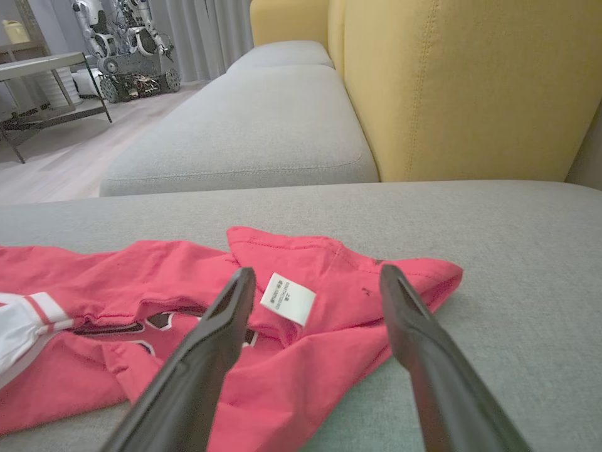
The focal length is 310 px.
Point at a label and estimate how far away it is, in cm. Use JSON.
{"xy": [287, 299], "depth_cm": 19.7}
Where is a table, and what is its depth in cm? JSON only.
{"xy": [5, 72], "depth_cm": 149.9}
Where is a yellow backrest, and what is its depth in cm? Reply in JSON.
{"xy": [475, 82], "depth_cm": 42.4}
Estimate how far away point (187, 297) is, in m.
0.197
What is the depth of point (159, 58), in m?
2.860
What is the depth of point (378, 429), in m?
0.173
